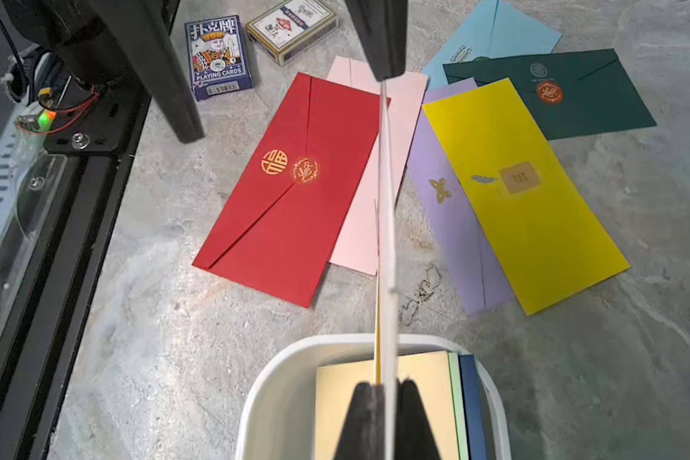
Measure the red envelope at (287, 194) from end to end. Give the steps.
Physical size ≈ 21.6 cm
Endpoints: (250, 287), (333, 82)
Size in the image = √((333 − 250)² + (287 − 82)²) = 221 px
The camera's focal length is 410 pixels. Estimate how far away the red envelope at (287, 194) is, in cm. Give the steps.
Depth = focal length × physical size / size in the image = 410 × 21.6 / 221 = 40.1 cm
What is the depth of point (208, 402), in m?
0.306
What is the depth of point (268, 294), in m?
0.340
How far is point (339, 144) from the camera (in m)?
0.411
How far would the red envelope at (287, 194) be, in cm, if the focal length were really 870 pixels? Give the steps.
Depth = focal length × physical size / size in the image = 870 × 21.6 / 221 = 85.0 cm
